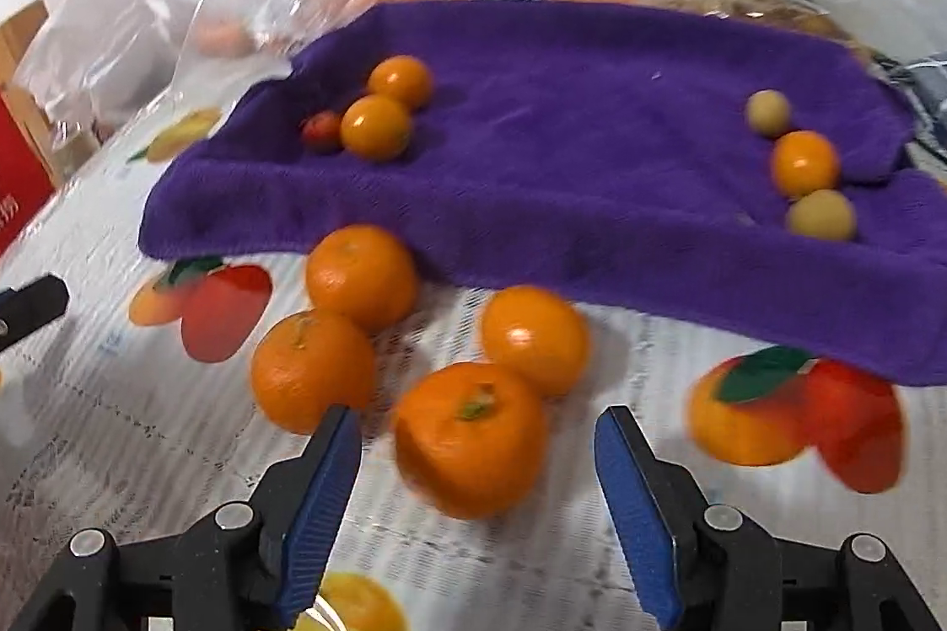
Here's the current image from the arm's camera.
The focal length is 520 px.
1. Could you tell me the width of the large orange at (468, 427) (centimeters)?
The large orange at (468, 427) is roughly 3.8 cm across.
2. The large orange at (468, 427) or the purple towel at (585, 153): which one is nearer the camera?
Weighing the large orange at (468, 427) against the purple towel at (585, 153) for camera distance, the nearer is the large orange.
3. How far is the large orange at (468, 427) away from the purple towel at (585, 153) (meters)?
The 3D distance between the large orange at (468, 427) and the purple towel at (585, 153) comes to 0.157 m.
